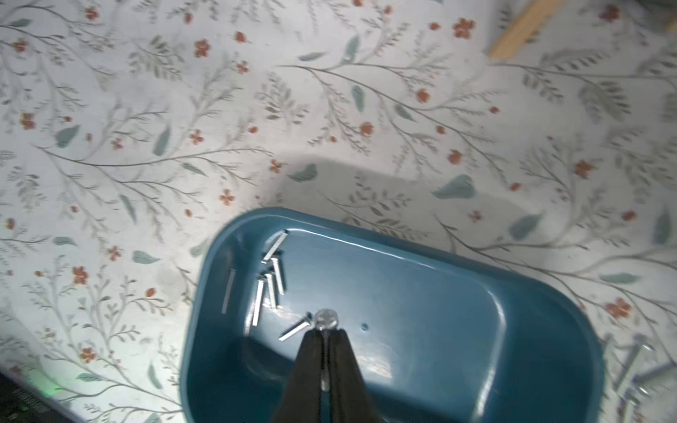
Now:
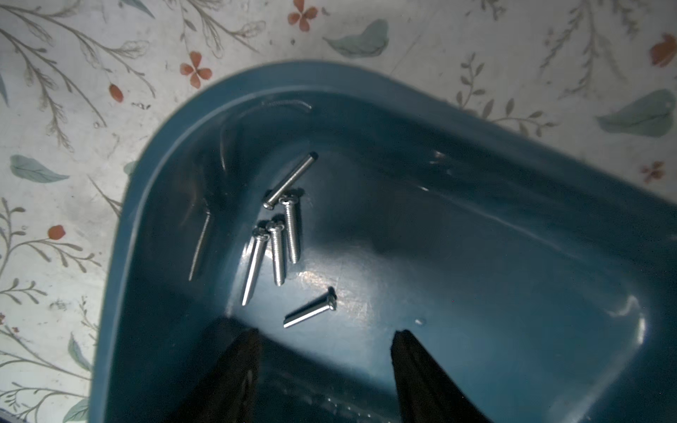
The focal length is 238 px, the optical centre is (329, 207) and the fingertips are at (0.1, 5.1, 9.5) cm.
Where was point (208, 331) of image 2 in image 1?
[233, 345]
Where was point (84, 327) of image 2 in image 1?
[159, 355]
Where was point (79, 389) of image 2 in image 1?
[151, 405]
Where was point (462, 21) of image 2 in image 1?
[351, 158]
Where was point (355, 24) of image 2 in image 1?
[300, 167]
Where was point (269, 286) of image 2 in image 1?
[269, 312]
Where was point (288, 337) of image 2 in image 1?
[284, 347]
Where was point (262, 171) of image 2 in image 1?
[260, 243]
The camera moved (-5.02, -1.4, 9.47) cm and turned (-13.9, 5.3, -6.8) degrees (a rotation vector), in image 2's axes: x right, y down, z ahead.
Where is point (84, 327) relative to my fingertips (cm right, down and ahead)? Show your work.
Match in image 1: (159, 355)
Lens distortion: small, but non-square pixels can throw off triangulation
Depth ≈ 14.9 cm
Right of the camera ≈ -15.4 cm
Down from the camera ≈ 7.1 cm
Offset = (right, down, depth) − fingertips = (-15.4, 7.1, 14.9) − (0.1, 5.1, 9.5) = (-15.5, 2.0, 5.4) cm
Between the fingers? no
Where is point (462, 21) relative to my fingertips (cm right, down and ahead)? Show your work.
Match in image 1: (351, 158)
Lens distortion: small
With the camera's turn undone = (351, 158) rotated by (13.9, -5.3, 6.8) degrees = (339, 96)
Shift in x = 339 − 462 = -123 px
Pixels from centre = 339 − 329 = 10 px
Depth = (focal length × move right − pixels from centre × move ahead) ÷ shift = (238 × (-5.02) − 10 × 9.47) ÷ (-123) = (-1194.76 − 94.7) ÷ (-123) = -1289.46 ÷ (-123) = 10.5 cm
Right of the camera ≈ 6.0 cm
Down from the camera ≈ -7.7 cm
Offset = (right, down, depth) − fingertips = (6.0, -7.7, 10.5) − (0.1, 5.1, 9.5) = (5.9, -12.8, 1.0) cm
Between the fingers? no
